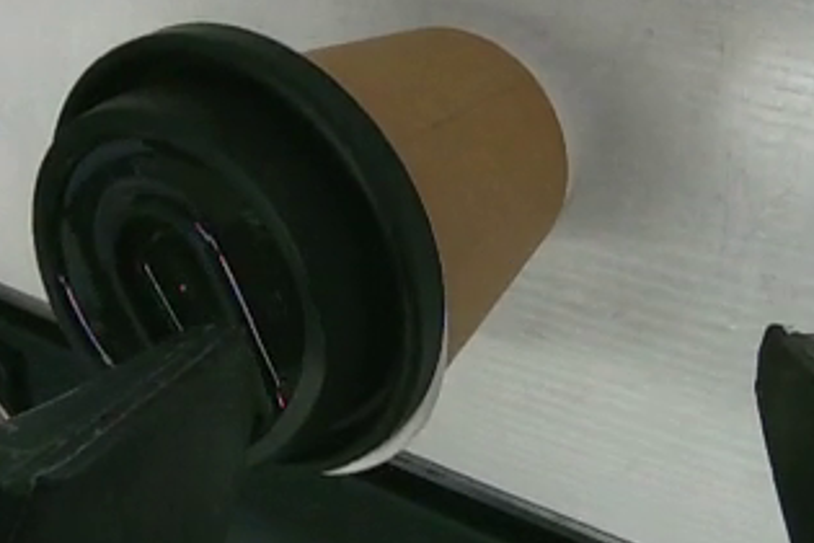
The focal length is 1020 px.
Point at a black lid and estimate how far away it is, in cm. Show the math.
Location: (218, 187)
Edges: (62, 116), (438, 363)
Size in the image = √((438 - 62)² + (363 - 116)²) = 450 px
Real size ≈ 8.0 cm
Depth = focal length · real size / size in the image = 1020 · 8.0 / 450 = 18.1 cm
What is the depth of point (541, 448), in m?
0.302
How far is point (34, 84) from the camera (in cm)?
35.6
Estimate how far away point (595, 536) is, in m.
0.305
